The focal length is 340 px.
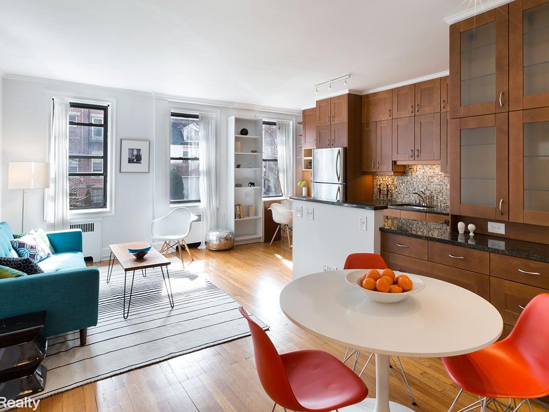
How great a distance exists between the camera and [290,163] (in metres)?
7.54

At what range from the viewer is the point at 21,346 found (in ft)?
8.00

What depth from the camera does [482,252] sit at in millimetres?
2317

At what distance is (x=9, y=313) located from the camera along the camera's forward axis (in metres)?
2.61

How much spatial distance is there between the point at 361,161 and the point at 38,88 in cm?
503

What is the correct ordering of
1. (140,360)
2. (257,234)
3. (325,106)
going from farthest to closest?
(257,234) > (325,106) > (140,360)

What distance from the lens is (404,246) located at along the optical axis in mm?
2873

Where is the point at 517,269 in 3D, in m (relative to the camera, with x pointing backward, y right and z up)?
(-2.12, 1.58, -0.41)

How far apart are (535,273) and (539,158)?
0.87 meters

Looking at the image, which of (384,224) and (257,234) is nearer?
(384,224)

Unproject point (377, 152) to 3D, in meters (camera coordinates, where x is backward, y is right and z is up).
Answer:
(-5.52, 1.69, 0.88)

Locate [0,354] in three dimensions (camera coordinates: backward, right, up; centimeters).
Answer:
(-240, -179, -98)

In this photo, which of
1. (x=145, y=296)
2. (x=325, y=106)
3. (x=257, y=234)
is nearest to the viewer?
(x=145, y=296)

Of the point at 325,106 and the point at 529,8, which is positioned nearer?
the point at 529,8

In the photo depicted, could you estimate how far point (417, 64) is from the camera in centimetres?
417

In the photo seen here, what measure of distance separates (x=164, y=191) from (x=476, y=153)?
5.12m

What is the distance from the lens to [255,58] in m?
4.09

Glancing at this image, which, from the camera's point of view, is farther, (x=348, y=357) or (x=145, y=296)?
(x=145, y=296)

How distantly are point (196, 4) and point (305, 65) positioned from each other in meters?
1.80

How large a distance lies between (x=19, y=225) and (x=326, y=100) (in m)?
5.08

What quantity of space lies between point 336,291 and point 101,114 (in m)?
5.48

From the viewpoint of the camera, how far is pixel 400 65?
4.21 m

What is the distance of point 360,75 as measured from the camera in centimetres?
470
